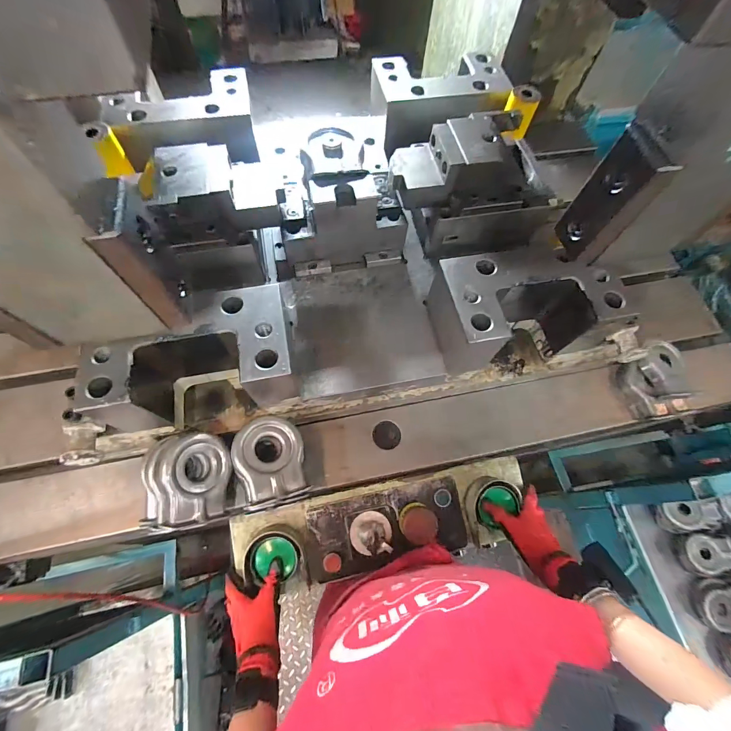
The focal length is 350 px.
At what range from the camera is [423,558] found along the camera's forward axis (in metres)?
0.43

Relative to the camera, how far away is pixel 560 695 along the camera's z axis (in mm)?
182

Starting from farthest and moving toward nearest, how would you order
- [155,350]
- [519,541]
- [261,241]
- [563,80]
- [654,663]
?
[563,80] → [261,241] → [519,541] → [155,350] → [654,663]

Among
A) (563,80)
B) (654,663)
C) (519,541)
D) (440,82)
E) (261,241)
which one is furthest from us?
(563,80)

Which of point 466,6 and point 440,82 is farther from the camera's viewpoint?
point 466,6

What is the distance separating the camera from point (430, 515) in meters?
0.55

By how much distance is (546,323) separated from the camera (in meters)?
0.55

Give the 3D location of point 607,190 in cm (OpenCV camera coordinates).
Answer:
(19.1, -13.7, 27.8)

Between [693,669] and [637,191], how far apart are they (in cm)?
42.4

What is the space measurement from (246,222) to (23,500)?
575 millimetres

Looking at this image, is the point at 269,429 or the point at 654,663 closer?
the point at 654,663

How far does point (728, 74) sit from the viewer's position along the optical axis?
20.4cm

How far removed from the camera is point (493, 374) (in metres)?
0.63

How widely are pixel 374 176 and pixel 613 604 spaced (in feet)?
2.25

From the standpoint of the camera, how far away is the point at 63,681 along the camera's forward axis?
72.1cm

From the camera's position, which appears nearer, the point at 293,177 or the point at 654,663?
the point at 654,663

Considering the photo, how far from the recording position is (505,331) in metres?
0.44

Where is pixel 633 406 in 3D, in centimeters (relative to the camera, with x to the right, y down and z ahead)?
(49.1, 7.6, 64.0)

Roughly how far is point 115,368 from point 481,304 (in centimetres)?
45.0

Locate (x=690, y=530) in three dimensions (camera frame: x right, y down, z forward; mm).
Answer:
(840, 428, 896)

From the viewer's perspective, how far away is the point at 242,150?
603 millimetres

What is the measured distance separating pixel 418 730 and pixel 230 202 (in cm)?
55.7

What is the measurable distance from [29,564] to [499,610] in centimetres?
78.1
